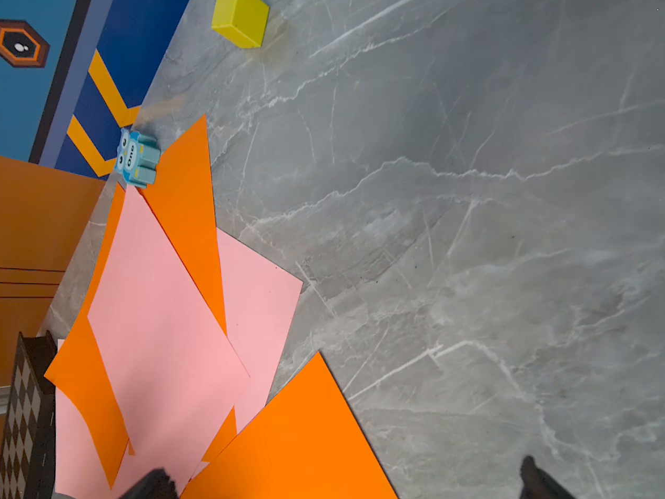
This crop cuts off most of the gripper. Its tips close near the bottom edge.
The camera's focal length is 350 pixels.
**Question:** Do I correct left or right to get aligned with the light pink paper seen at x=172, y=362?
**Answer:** Left

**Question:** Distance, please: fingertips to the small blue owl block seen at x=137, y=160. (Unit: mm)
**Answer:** 414 mm

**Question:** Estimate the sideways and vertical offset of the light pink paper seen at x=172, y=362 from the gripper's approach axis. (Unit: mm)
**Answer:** 180 mm left, then 140 mm down

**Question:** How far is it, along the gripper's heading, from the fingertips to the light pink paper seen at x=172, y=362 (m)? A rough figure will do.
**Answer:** 0.23 m

